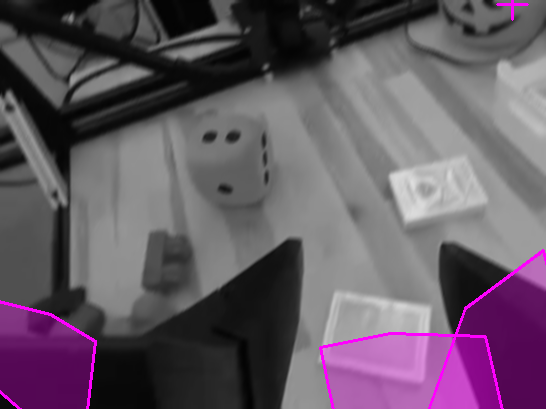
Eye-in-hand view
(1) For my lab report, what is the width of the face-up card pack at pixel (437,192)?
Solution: The real width of the face-up card pack at pixel (437,192) is roughly 9.3cm.
